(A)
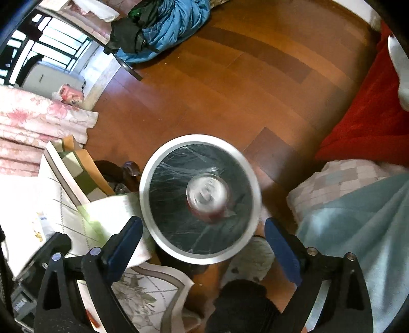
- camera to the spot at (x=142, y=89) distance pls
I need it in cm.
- 72.1 centimeters
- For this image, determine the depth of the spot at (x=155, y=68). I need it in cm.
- 70.3 centimeters
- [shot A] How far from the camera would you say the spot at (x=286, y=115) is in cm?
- 47.0 centimeters
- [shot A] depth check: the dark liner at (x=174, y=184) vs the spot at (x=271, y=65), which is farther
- The spot at (x=271, y=65)
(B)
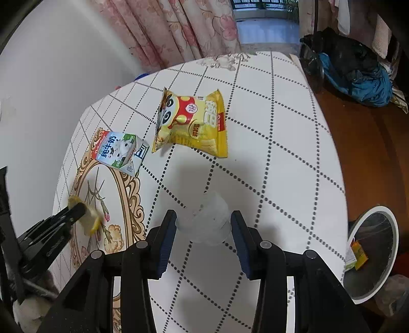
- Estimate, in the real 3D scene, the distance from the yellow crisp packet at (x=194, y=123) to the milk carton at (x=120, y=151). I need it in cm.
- 10.0 centimeters
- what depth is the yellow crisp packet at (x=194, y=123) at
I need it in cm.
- 14.8 centimeters
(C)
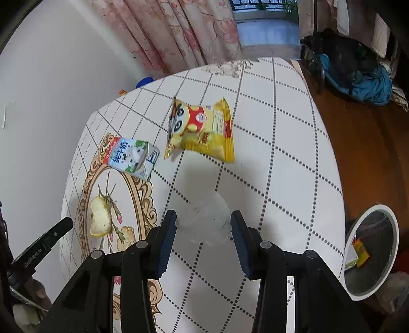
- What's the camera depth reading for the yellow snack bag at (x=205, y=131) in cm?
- 16.3 centimeters
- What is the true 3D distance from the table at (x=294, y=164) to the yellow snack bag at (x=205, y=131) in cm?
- 10.7 centimeters
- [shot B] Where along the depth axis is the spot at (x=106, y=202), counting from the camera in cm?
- 20.1 centimeters
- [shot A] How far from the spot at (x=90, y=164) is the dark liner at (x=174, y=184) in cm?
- 30.1 centimeters
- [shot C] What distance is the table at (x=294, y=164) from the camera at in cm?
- 15.8 centimeters
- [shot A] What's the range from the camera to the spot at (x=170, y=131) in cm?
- 63.2 centimeters
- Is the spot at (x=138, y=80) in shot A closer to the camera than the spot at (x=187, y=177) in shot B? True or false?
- False
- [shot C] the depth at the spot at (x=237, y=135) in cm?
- 19.3 centimeters
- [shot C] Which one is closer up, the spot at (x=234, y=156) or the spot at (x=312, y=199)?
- The spot at (x=312, y=199)
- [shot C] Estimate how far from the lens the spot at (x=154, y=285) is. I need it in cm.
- 15.9 centimeters
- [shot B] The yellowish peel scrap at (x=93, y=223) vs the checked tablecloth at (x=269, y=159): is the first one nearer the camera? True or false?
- False
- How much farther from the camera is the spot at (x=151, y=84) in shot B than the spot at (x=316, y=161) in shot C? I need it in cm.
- 12.0 centimeters
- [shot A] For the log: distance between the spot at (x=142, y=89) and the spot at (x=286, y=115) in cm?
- 71.2 centimeters
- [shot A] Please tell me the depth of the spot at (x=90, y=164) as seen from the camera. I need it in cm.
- 42.0 centimeters
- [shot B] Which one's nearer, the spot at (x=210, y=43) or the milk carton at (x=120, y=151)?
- The milk carton at (x=120, y=151)
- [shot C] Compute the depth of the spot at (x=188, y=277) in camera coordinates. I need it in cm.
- 15.3 centimeters
